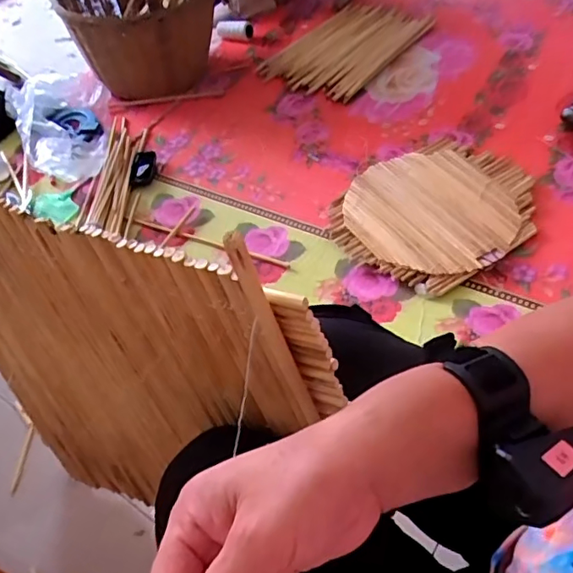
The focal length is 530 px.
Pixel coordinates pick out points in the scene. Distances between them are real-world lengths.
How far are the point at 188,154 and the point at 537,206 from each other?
737 mm

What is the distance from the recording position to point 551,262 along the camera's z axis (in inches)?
36.98

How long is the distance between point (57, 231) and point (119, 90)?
1050 millimetres

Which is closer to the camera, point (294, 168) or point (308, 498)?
point (308, 498)

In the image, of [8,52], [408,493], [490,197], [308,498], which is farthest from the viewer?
[8,52]

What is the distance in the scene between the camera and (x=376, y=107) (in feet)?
3.91

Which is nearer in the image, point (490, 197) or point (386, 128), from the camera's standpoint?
point (490, 197)

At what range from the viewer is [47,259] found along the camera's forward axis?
0.42m

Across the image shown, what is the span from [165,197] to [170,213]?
6.9 centimetres

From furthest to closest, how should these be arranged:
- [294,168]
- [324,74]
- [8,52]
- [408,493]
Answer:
[8,52], [324,74], [294,168], [408,493]

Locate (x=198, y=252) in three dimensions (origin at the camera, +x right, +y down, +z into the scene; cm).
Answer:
(-17.2, -6.7, 103.1)

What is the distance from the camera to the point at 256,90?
1.30 m

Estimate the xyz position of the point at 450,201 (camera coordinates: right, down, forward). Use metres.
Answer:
(0.310, -0.160, 0.998)

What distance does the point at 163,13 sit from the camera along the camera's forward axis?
3.808 feet

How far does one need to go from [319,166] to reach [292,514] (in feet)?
3.23

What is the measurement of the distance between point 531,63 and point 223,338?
1.20 meters

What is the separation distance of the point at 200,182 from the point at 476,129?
0.60 meters

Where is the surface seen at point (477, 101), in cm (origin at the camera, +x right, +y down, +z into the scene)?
(42.8, -41.3, 118.2)

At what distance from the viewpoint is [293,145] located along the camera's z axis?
1162 millimetres

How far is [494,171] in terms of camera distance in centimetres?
105.3

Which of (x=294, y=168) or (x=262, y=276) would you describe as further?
(x=294, y=168)

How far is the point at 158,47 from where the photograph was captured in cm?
121.6

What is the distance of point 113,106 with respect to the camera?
1291mm
